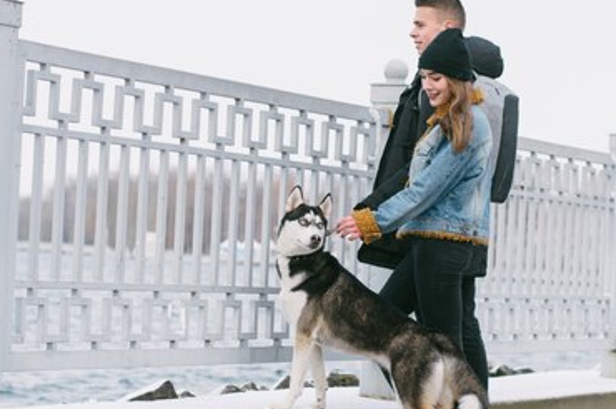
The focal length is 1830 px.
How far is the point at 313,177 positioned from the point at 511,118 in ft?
3.40

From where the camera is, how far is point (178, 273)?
8.18 metres

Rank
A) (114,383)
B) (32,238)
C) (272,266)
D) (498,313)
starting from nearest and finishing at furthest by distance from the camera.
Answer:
(32,238), (272,266), (498,313), (114,383)

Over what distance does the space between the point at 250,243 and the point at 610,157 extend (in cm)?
403

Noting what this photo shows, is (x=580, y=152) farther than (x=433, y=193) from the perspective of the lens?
Yes

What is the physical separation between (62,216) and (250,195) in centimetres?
134

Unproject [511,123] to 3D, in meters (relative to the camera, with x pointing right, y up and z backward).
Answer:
(0.98, 0.39, -8.79)

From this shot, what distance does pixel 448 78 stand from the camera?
8123 mm

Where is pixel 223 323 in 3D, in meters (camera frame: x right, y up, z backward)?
(-0.39, -0.55, -8.42)

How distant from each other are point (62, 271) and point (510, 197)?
153 inches

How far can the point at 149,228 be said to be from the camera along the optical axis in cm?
806

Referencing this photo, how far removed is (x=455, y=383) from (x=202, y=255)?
4.24 ft

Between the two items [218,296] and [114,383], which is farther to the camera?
[114,383]

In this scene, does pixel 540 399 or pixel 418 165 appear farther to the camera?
pixel 540 399

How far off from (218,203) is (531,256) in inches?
127

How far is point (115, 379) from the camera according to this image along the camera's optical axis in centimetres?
2384

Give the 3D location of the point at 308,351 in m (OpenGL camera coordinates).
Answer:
(0.00, -0.67, -8.33)

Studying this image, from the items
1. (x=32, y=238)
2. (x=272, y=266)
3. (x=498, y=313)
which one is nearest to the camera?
(x=32, y=238)

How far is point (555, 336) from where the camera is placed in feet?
37.4

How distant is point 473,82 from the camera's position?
8.45m

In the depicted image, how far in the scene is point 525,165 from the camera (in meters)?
10.9

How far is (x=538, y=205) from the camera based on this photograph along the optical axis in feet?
36.5

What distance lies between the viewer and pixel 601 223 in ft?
39.2
